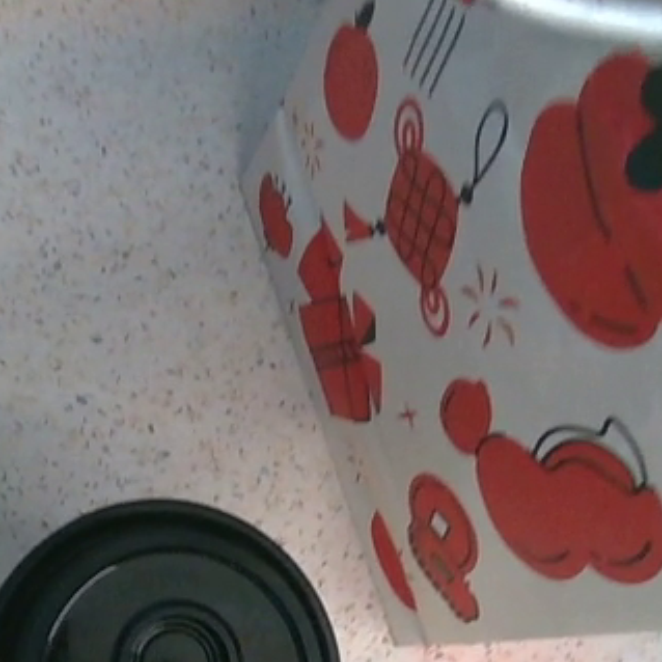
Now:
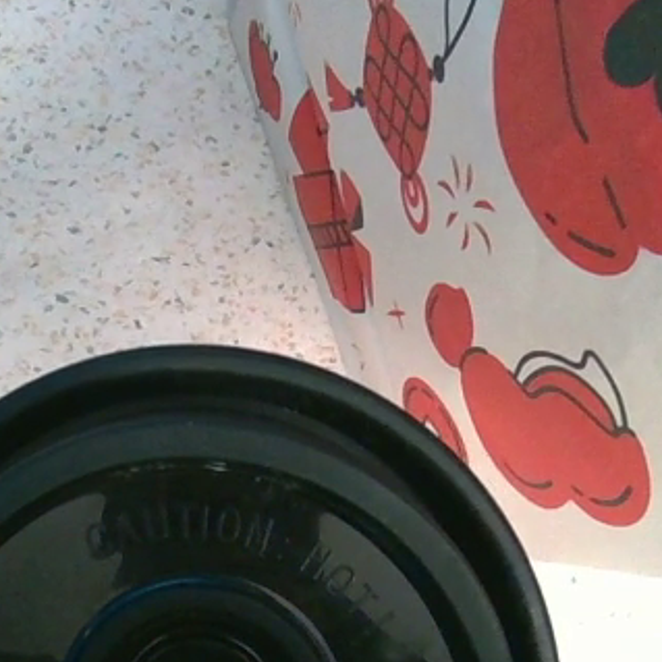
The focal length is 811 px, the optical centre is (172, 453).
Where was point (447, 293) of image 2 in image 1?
[464, 387]
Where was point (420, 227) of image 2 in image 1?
[439, 331]
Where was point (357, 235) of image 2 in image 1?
[368, 349]
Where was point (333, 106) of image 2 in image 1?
[349, 238]
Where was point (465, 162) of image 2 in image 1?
[491, 269]
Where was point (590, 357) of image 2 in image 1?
[611, 424]
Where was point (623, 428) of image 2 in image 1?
[643, 485]
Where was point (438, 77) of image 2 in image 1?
[466, 202]
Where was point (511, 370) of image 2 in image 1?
[530, 449]
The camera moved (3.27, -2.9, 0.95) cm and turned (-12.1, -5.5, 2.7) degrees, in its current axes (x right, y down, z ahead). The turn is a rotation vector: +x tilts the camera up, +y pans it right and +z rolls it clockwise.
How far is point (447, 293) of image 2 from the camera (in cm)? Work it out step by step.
Same point in image 1: (464, 387)
Lens distortion: small
Corrected for the turn = (464, 387) rotated by (12.1, 5.5, -2.7) degrees = (563, 185)
Parallax in x = 563 - 447 = 116 px
Pixels from centre = 563 - 172 = 391 px
Depth = (focal length * move right - pixels from centre * move ahead) / parallax = (811 * 3.27 - 391 * 0.95) / 116 = (2651.97 - 371.45) / 116 = 2280.52 / 116 = 19.7 cm
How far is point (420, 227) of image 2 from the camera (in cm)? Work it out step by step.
Same point in image 1: (439, 331)
Lens distortion: small
Corrected for the turn = (439, 331) rotated by (12.1, 5.5, -2.7) degrees = (537, 123)
Parallax in x = 537 - 420 = 117 px
Pixels from centre = 537 - 172 = 365 px
Depth = (focal length * move right - pixels from centre * move ahead) / parallax = (811 * 3.27 - 365 * 0.95) / 117 = (2651.97 - 346.75) / 117 = 2305.22 / 117 = 19.7 cm
